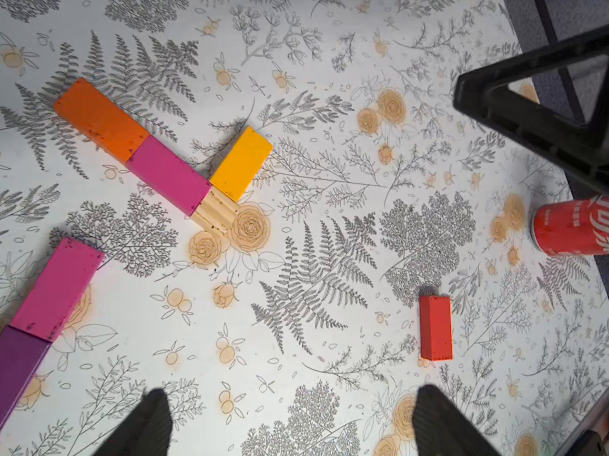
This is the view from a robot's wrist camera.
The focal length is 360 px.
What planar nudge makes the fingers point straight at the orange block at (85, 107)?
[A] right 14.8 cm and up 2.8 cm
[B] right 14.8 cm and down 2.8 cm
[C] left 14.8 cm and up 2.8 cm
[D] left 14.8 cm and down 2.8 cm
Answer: C
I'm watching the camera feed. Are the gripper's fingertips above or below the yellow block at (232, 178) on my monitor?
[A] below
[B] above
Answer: A
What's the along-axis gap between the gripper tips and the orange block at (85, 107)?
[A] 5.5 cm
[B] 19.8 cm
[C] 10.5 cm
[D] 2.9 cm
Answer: B
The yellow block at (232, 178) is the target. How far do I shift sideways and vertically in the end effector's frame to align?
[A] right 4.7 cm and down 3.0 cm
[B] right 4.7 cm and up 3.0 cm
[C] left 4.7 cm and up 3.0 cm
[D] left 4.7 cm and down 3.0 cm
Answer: D
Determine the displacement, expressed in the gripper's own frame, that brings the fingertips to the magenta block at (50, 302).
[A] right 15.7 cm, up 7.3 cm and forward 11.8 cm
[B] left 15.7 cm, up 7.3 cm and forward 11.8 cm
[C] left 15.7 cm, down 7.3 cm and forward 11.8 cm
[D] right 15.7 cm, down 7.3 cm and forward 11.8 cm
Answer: C
